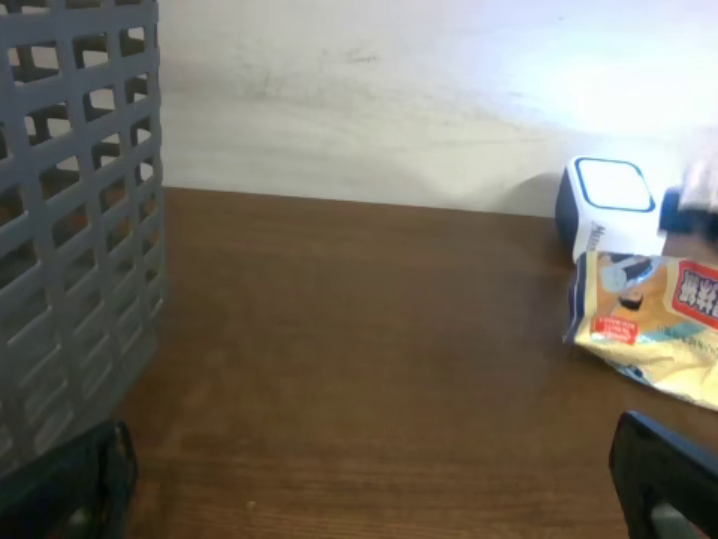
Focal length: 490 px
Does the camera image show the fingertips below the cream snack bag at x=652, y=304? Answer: Yes.
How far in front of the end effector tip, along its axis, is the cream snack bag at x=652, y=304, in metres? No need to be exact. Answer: 0.24 metres from the fingertips.
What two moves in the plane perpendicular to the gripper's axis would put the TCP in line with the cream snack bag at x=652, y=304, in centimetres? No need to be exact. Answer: It's 21 centimetres right and 11 centimetres down.
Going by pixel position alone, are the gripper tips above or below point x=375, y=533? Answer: The gripper tips appear above point x=375, y=533 in the image.
